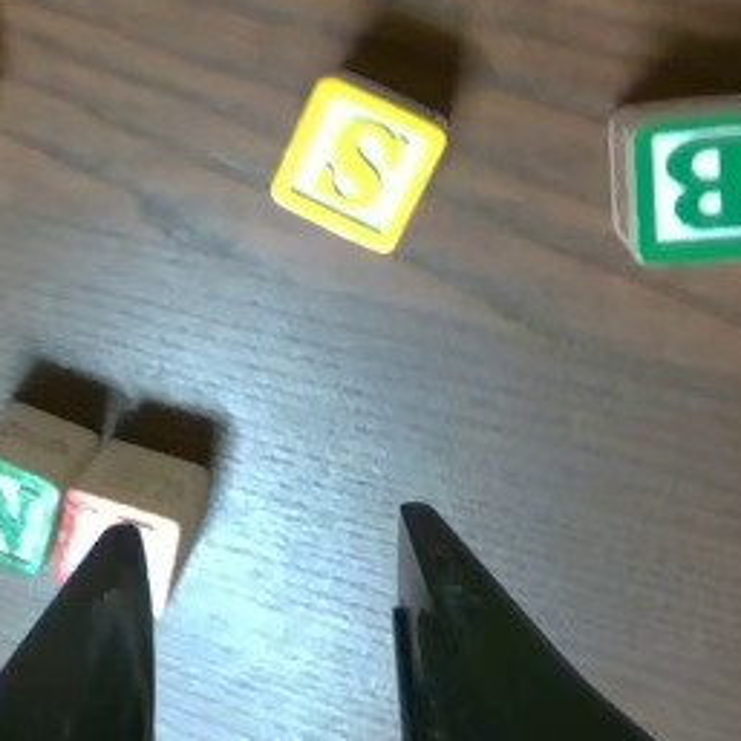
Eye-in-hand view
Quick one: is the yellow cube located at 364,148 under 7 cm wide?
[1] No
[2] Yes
[2] Yes
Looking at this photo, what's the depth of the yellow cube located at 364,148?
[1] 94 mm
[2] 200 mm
[2] 200 mm
